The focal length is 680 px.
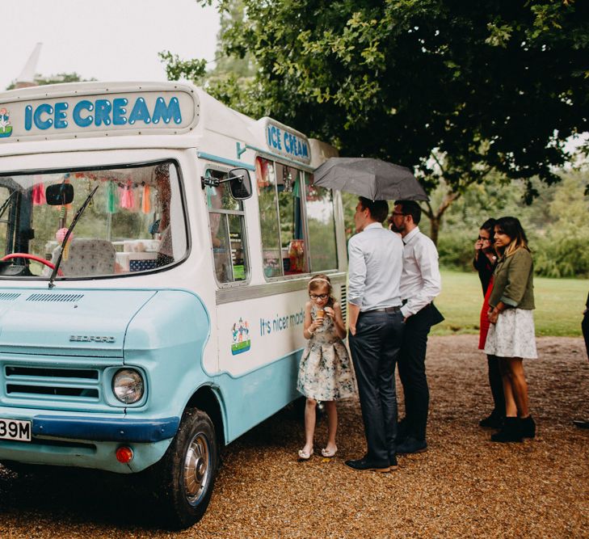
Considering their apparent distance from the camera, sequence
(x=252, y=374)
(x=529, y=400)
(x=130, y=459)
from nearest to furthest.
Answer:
(x=130, y=459) → (x=252, y=374) → (x=529, y=400)

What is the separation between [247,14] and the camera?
898cm

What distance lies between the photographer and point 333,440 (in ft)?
19.6

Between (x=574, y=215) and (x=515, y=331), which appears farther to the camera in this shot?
(x=574, y=215)

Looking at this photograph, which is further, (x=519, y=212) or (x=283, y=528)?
(x=519, y=212)

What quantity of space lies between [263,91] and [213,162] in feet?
15.9

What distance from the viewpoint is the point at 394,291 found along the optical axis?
553 centimetres

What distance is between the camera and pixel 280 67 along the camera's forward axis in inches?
326

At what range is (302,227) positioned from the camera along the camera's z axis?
679cm

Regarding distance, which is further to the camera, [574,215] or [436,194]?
[574,215]

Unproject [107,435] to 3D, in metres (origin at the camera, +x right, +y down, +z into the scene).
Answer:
(-1.06, 0.94, 3.82)

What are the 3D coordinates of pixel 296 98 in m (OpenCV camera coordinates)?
(0.02, -2.17, 8.63)

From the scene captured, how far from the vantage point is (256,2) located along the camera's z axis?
8.82 metres

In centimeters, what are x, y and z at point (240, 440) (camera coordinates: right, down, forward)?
(-52, 163, 646)

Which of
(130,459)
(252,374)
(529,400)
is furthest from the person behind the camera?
(529,400)

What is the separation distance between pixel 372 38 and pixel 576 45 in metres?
1.92

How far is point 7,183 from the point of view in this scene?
15.8 feet

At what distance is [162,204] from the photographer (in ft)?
14.9

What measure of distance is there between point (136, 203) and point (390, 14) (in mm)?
3519

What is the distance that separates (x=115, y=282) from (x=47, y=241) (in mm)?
766

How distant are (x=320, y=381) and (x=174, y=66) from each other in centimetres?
651

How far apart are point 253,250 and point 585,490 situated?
125 inches

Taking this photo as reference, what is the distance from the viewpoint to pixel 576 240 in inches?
1444
